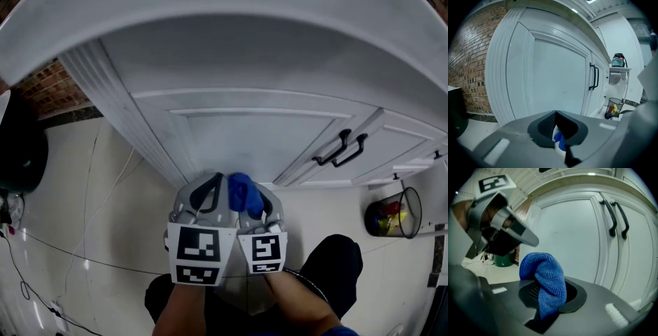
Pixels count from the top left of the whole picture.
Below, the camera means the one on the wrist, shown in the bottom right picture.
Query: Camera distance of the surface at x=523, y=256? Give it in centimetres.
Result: 19.7 centimetres
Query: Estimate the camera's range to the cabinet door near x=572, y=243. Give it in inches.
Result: 4.6 inches
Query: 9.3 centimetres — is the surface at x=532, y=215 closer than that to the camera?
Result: No
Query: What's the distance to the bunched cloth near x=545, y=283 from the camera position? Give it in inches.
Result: 2.3 inches
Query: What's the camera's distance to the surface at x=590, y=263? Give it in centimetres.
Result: 9.5 centimetres
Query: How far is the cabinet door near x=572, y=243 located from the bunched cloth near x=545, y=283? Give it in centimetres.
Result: 10.3 centimetres
